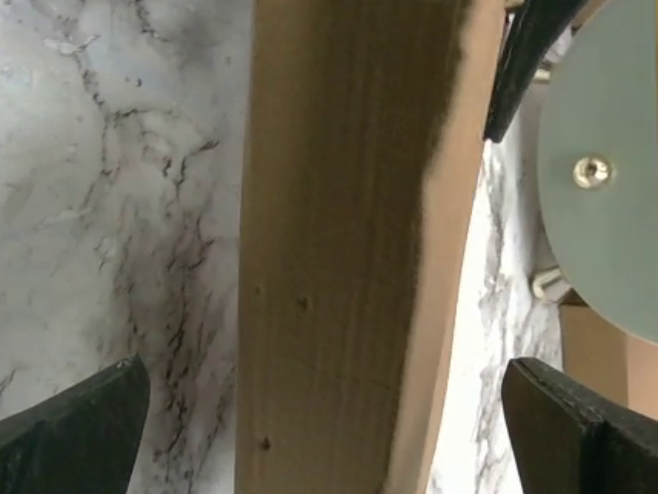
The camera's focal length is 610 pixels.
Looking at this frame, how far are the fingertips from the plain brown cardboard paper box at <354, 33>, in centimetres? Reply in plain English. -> Distance from the claw tips to the plain brown cardboard paper box at <354, 33> is estimated at 8 centimetres.
